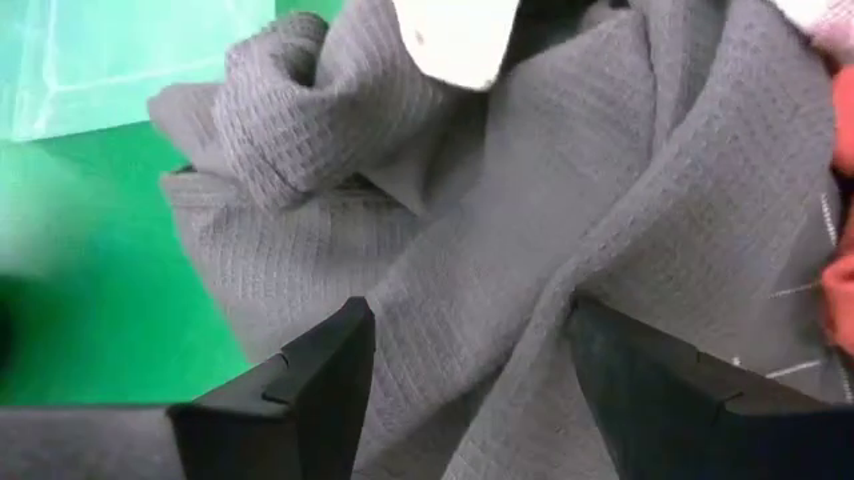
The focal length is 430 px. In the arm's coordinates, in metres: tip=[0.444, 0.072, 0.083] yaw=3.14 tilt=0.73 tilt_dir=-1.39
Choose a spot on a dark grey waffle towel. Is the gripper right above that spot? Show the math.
Dark grey waffle towel: at (535, 228)
Spot straight below the gripper: (473, 323)
Offset right in the image ≈ 0.018 m
Offset up in the image ≈ 0.024 m
Image right, in the arm's axes = (cos(yaw), sin(yaw)) = (cos(3.14), sin(3.14)) = (-1.000, 0.002)
Image up, in the arm's axes = (-sin(yaw), cos(yaw)) = (-0.002, -1.000)
Move = offset right · image right + offset up · image up = 0.018 · (-1.000, 0.002) + 0.024 · (-0.002, -1.000) = (-0.018, -0.024) m
New position = tip + move = (0.444, 0.072) + (-0.018, -0.024) = (0.426, 0.048) m
Distance to move = √((-0.018)² + (-0.024)²) = 0.030 m
Lined up (within 0.02 m)? 0.030 ≥ 0.02, so no
